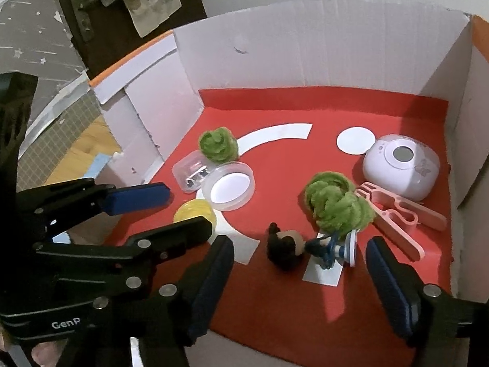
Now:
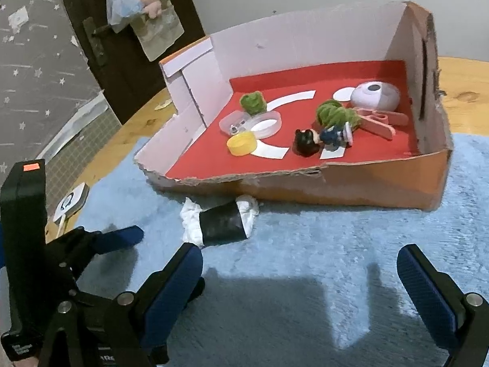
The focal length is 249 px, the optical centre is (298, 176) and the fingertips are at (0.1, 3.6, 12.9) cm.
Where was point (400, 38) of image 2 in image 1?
[450, 66]
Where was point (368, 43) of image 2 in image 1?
[401, 67]
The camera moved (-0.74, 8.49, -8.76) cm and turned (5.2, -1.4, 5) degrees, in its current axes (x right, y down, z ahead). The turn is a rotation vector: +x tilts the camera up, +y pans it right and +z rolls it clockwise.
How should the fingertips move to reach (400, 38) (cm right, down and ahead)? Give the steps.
Match in image 1: (450, 66)
Lens distortion: noticeable, but triangulation still works here
Corrected for the turn = (450, 66) rotated by (-5.2, 1.4, -5) degrees = (444, 78)
Parallax in x = 444 − 400 = 44 px
Pixels from centre = 444 − 298 = 146 px
Depth = (focal length × move right − pixels from centre × move ahead) / parallax = (249 × (-0.74) − 146 × (-8.76)) / 44 = (-184.26 − (-1278.96)) / 44 = 1094.7 / 44 = 24.9 cm
Right of the camera ≈ 12.4 cm
Down from the camera ≈ -16.7 cm
From the fingertips = (right, down, depth) − fingertips = (12.4, -16.7, 24.9) − (0.1, 3.6, 12.9) = (12.3, -20.3, 12.0) cm
Would closing now pinch that exact spot? no
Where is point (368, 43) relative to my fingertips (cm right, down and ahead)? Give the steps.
Match in image 1: (401, 67)
Lens distortion: too large to triangulate
Depth by eye ≈ 26.6 cm
Right of the camera ≈ 8.7 cm
Down from the camera ≈ -16.3 cm
From the fingertips = (right, down, depth) − fingertips = (8.7, -16.3, 26.6) − (0.1, 3.6, 12.9) = (8.6, -19.9, 13.7) cm
Would closing now pinch that exact spot? no
